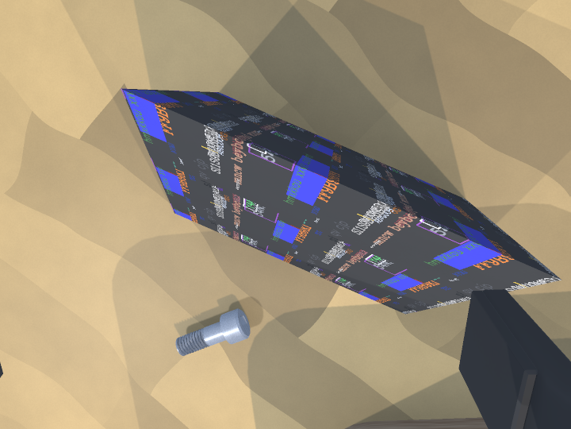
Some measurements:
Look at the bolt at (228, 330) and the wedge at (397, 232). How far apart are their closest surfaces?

approx. 0.04 m

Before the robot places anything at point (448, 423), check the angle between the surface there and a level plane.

approx. 90°

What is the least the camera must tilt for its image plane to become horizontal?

approx. 15°

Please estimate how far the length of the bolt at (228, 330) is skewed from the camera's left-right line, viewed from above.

approx. 24°

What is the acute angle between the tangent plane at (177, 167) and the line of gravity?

approx. 31°

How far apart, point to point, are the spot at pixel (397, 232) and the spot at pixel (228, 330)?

approx. 0.15 m

